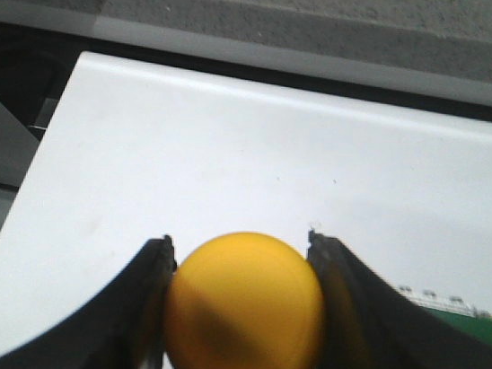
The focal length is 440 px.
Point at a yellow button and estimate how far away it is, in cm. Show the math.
Position in the image: (244, 307)
Edge pixels: (164, 316), (323, 316)
Size in the image = 323 − 164 = 159 px
True size ≈ 3.7 cm
Distance = focal length × true size ÷ size in the image = 440 × 3.7 ÷ 159 = 10.2 cm
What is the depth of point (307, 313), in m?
0.101
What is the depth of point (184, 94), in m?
0.377
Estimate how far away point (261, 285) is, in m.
0.103
